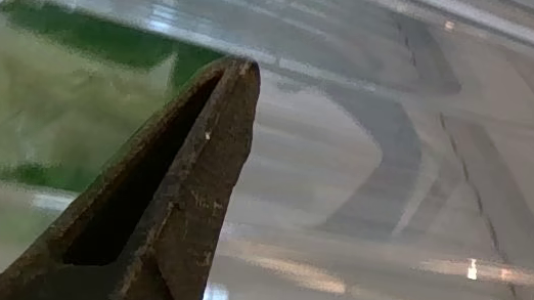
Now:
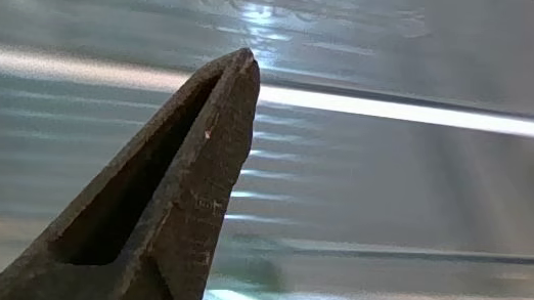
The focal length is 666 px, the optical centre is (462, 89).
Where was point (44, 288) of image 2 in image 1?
on the gripper
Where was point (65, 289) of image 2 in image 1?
on the gripper
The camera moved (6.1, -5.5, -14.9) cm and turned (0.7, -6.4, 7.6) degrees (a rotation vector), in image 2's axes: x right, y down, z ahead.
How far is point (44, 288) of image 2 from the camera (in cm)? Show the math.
In image 1: it moves with the camera, so can't triangulate
Depth ≈ 7.0 cm
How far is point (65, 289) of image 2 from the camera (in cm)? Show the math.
In image 1: it moves with the camera, so can't triangulate
Depth ≈ 7.0 cm
